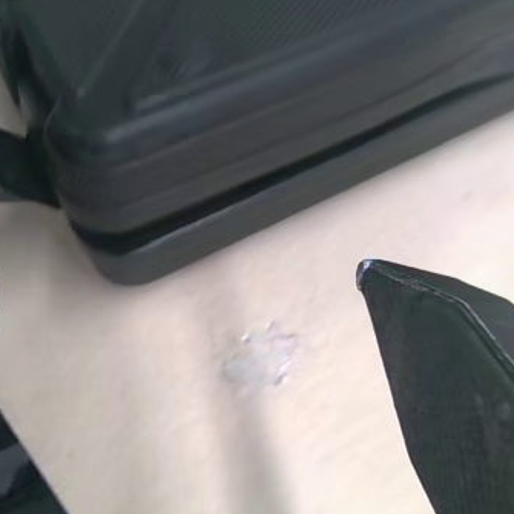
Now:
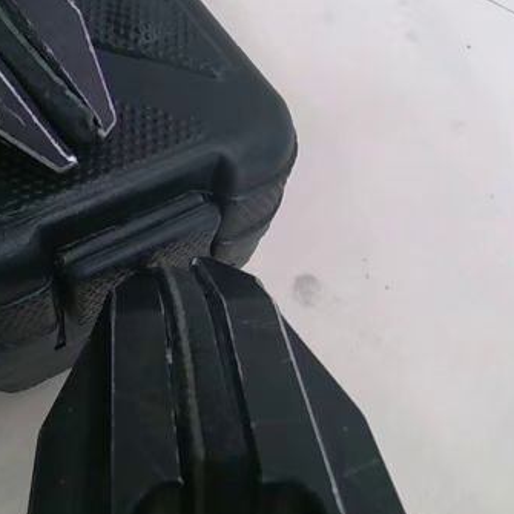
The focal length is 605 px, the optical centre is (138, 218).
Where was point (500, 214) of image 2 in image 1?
out of view
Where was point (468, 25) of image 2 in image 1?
out of view
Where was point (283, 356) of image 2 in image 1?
on the gripper
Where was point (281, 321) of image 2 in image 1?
on the gripper
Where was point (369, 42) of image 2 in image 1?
out of view
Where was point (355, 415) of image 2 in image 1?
on the gripper
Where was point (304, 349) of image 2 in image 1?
on the gripper
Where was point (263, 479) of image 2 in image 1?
on the gripper
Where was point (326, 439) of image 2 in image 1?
on the gripper
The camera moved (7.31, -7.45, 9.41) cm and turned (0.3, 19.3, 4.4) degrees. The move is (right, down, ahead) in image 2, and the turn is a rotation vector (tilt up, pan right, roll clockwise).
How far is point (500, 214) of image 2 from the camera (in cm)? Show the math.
In image 1: out of view, so can't triangulate
Depth by eye ≈ 17.7 cm
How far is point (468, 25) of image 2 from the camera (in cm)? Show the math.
In image 1: out of view, so can't triangulate
Depth by eye ≈ 22.6 cm
